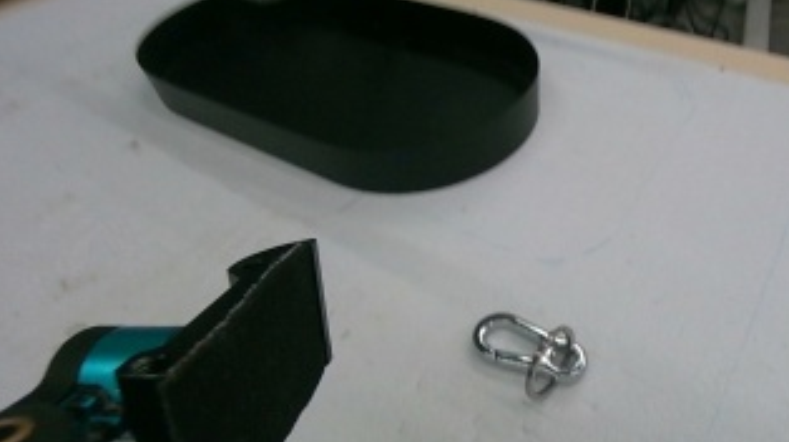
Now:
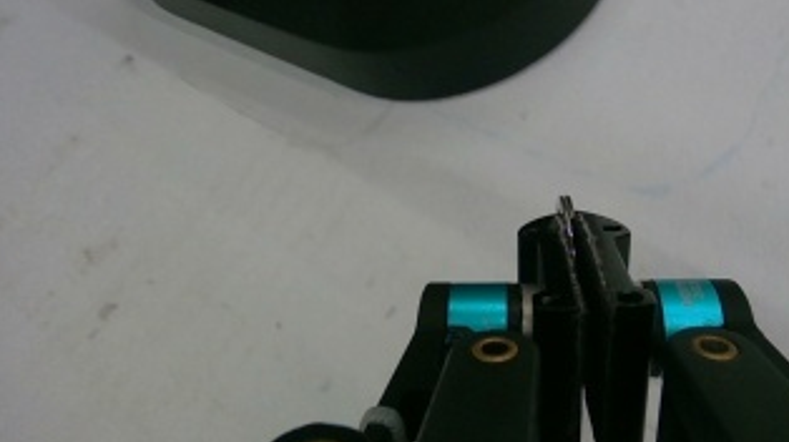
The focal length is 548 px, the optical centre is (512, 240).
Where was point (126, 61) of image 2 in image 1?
[132, 145]
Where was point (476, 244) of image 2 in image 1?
[420, 291]
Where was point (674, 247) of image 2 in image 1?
[566, 297]
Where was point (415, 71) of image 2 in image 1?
[388, 169]
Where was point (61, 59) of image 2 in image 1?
[67, 137]
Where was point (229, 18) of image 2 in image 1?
[241, 121]
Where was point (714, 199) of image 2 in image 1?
[594, 269]
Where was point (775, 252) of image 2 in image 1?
[633, 302]
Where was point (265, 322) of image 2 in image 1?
hidden
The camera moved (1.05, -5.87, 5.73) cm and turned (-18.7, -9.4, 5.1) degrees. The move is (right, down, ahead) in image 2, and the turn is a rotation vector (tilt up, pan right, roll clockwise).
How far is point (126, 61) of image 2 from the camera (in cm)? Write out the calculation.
Match in image 1: (132, 145)
Lens distortion: small
Corrected for the turn = (132, 145) rotated by (18.7, 9.4, -5.1) degrees = (208, -5)
Parallax in x = 208 − 126 = 82 px
Pixels from centre = 208 − 512 = -304 px
Depth = (focal length × move right − pixels from centre × move ahead) / parallax = (548 × 1.05 − (-304) × 5.73) / 82 = (575.4 − (-1741.92)) / 82 = 2317.32 / 82 = 28.3 cm
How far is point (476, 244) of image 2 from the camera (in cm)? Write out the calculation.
Match in image 1: (420, 291)
Lens distortion: small
Corrected for the turn = (420, 291) rotated by (18.7, 9.4, -5.1) degrees = (507, 114)
Parallax in y = 114 − 244 = -130 px
Pixels from centre = 114 − 240 = -126 px
Depth = (focal length × move down − pixels from centre × move ahead) / parallax = (548 × (-5.87) − (-126) × 5.73) / (-130) = (-3216.76 − (-721.98)) / (-130) = -2494.78 / (-130) = 19.2 cm
